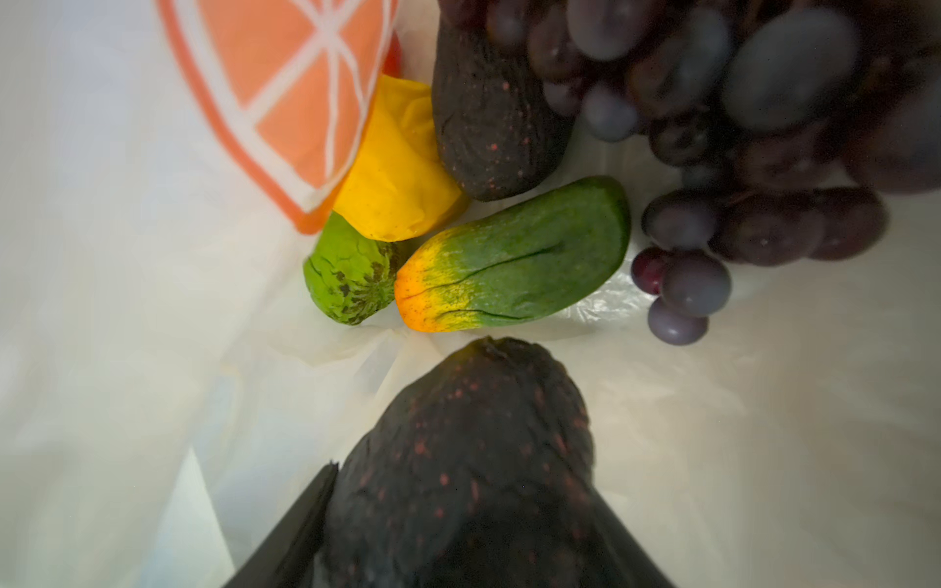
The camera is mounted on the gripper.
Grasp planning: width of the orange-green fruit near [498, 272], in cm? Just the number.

4.4

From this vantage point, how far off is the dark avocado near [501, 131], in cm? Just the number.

11.0

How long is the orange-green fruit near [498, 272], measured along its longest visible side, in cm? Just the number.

11.3

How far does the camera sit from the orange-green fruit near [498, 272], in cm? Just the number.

13.5

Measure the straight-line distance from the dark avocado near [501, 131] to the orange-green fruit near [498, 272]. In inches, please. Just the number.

2.0

